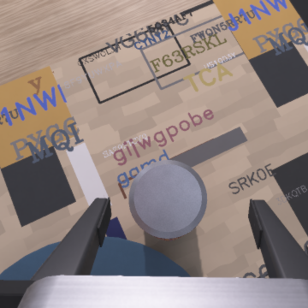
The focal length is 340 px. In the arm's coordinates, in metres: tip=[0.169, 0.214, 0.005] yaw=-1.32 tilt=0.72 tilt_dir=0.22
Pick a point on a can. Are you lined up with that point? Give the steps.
Can: at (168, 199)
Where the gripper would land if lowered vertically: (176, 218)
Offset right in the image: about -0.005 m
Offset up in the image: about 0.012 m
Image right, in the arm's axes = (cos(yaw), sin(yaw)) = (cos(-1.32), sin(-1.32)) = (0.248, -0.969)
Image up, in the arm's axes = (-sin(yaw), cos(yaw)) = (0.969, 0.248)
Move = offset right * image right + offset up * image up = -0.005 * (0.248, -0.969) + 0.012 * (0.969, 0.248) = (0.010, 0.008) m
Goal = tip + move = (0.169, 0.214) + (0.010, 0.008) = (0.179, 0.222) m
Distance to move = sqrt(0.010^2 + 0.008^2) = 0.013 m
Lined up (within 0.02 m)? 0.013 < 0.02, so yes
